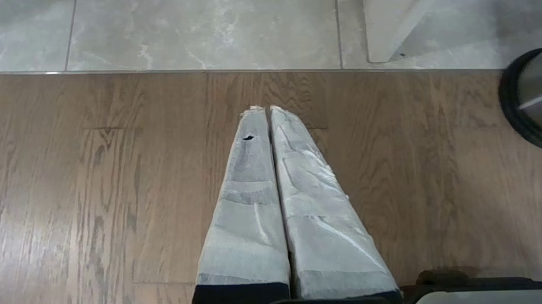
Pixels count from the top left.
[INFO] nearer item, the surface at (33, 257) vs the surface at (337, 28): The surface at (33, 257).
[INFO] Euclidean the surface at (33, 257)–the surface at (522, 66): 107.4 centimetres.
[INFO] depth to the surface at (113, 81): 80.6 centimetres.
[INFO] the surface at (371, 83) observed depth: 85.3 centimetres.
